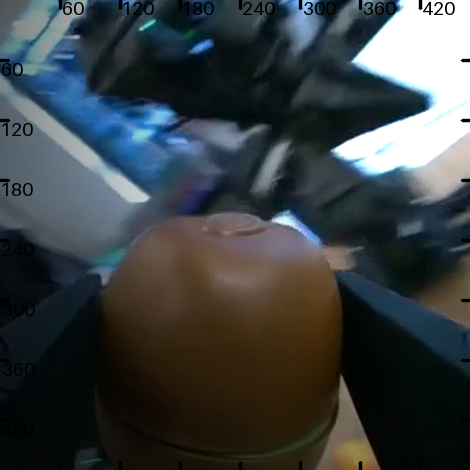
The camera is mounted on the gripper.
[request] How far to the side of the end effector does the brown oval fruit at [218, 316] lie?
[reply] The lateral move that lines the hand up with the brown oval fruit at [218, 316] is 0.003 m to the left.
